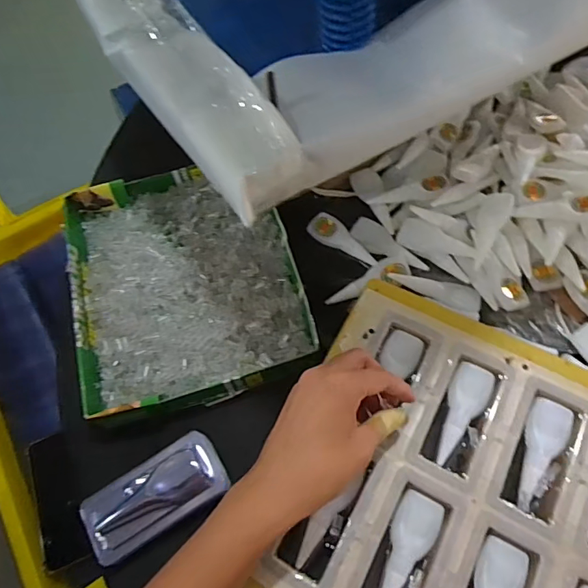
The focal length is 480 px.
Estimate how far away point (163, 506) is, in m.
0.371
